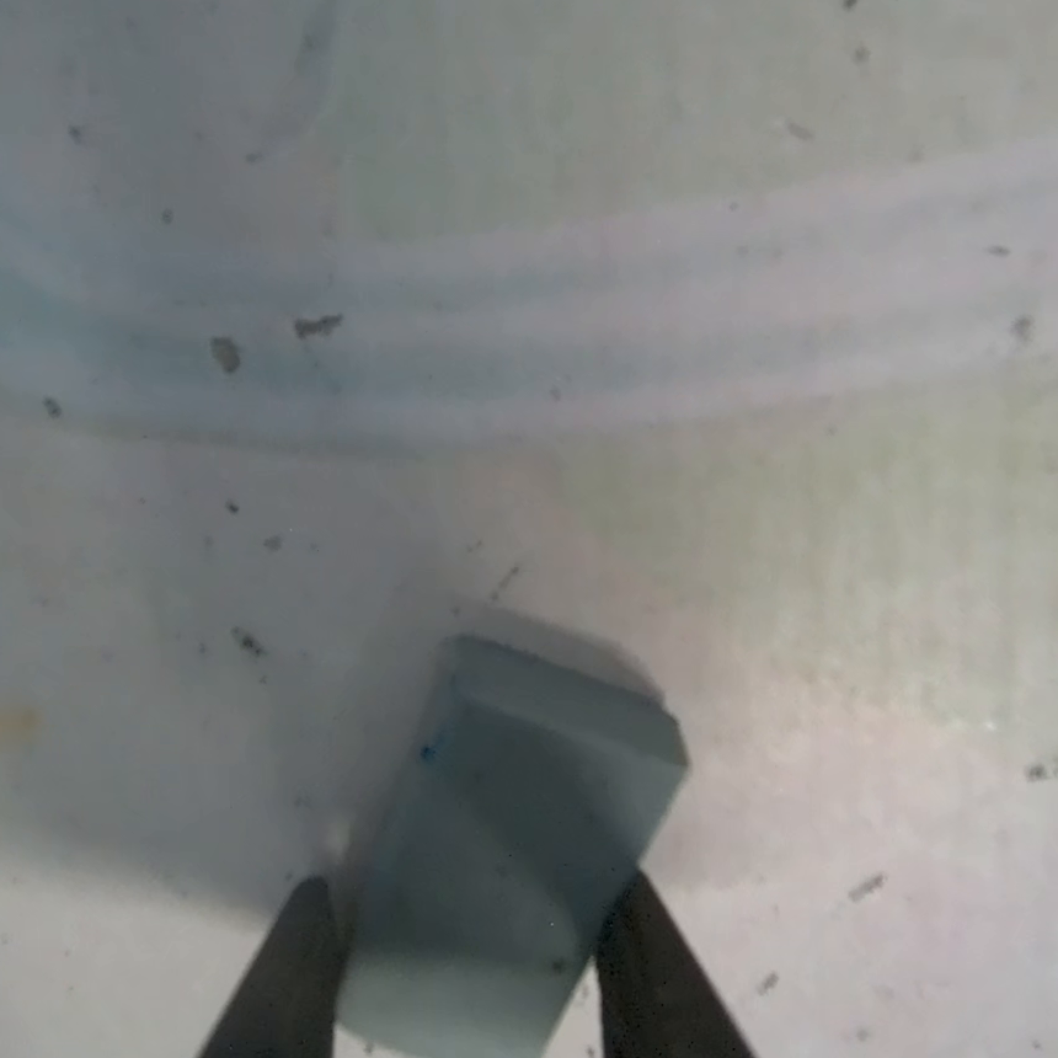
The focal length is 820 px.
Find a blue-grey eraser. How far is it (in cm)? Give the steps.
Location: (548, 763)
Opposite edges: (384, 819), (611, 907)
Size in the image = √((611 − 384)² + (907 − 819)²) = 243 px
Physical size ≈ 2.5 cm
Distance from the camera = focal length × physical size / size in the image = 820 × 2.5 / 243 = 8.4 cm
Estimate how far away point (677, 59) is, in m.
0.07
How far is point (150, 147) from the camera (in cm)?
7.0
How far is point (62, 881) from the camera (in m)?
0.09
